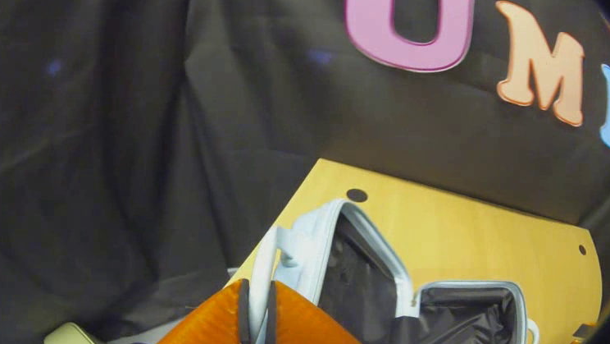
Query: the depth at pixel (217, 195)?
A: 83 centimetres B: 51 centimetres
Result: A
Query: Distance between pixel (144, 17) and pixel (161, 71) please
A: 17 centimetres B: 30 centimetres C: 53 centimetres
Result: A
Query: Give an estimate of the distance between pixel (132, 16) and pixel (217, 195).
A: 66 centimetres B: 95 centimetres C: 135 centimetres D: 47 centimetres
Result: A
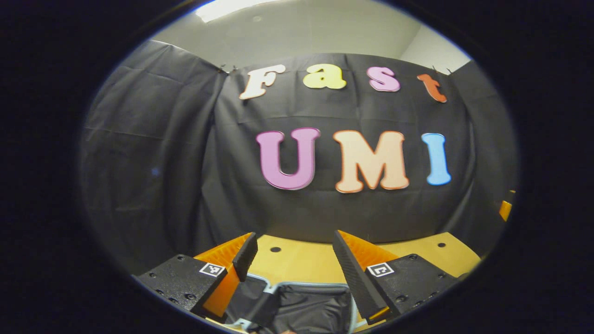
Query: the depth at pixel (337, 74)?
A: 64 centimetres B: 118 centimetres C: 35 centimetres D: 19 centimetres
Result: A
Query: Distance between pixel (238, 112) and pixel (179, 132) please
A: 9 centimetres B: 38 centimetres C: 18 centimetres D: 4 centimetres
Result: B
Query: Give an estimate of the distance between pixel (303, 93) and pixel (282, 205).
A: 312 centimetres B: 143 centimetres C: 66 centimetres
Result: C
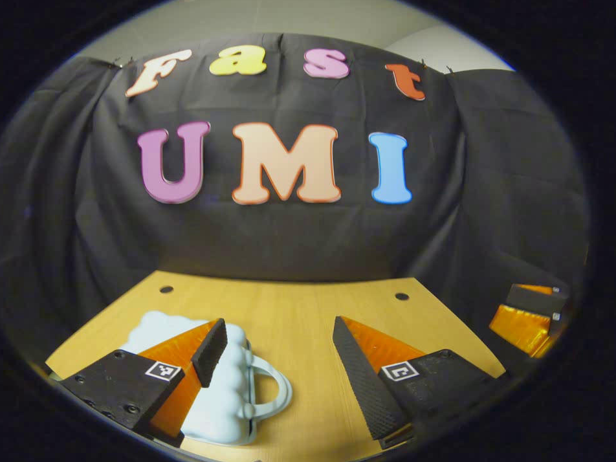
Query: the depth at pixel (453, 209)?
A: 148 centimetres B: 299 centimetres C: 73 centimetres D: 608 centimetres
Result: C
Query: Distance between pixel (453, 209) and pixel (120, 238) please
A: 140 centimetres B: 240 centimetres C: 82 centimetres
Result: A
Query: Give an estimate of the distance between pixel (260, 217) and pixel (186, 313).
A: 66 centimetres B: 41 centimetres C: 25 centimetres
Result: B
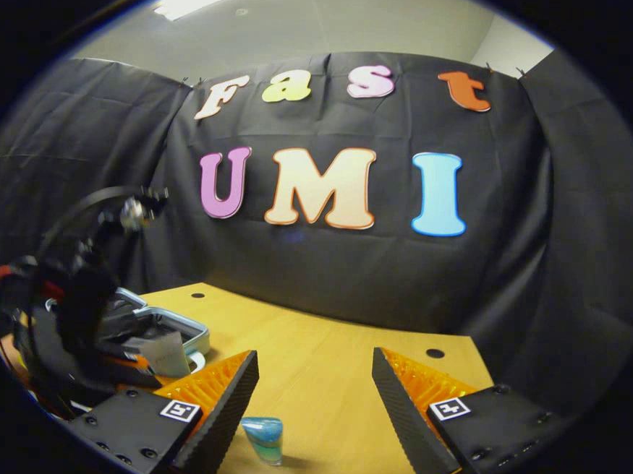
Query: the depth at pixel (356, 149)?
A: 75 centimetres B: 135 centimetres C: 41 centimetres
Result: A
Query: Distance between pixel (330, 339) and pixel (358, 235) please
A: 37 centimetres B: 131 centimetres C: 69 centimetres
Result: A
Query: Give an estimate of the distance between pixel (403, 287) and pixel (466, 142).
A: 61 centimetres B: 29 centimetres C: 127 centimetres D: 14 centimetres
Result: A
